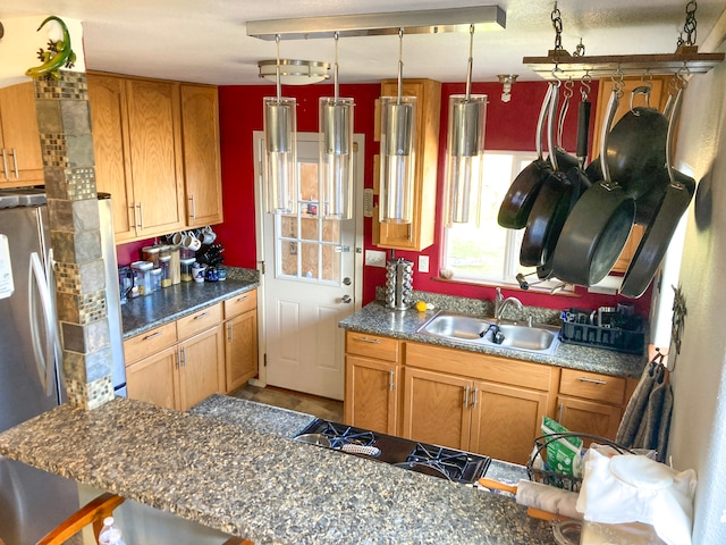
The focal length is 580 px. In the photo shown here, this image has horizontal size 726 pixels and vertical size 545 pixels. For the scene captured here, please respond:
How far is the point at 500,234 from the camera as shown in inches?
152

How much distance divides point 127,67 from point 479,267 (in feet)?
8.10

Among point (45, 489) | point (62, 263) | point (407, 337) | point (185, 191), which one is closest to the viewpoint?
point (62, 263)

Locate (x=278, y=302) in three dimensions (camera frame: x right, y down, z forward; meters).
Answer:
(-0.67, 0.24, 4.61)

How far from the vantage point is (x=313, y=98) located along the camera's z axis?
412cm

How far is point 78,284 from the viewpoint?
1.67 metres

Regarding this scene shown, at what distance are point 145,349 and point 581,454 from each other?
2898 mm

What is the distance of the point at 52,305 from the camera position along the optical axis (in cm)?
271

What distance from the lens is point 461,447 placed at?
352 cm

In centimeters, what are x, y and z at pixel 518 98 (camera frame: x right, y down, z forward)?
(96, -107, 358)

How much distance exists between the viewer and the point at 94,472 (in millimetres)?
1378

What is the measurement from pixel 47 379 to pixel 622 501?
256 cm

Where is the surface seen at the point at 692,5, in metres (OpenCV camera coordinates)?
(0.74, -0.60, 1.31)

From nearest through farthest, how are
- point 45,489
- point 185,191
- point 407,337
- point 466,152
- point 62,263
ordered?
point 466,152 < point 62,263 < point 45,489 < point 407,337 < point 185,191

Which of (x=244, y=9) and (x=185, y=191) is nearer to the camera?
(x=244, y=9)

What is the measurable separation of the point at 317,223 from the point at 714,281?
3.43m

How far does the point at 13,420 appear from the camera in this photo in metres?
2.61

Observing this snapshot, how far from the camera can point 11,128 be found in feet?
9.48

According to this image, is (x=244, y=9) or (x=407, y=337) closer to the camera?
(x=244, y=9)

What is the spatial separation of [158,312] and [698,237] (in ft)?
10.5

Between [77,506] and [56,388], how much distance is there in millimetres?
611

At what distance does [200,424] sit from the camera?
1.60 m
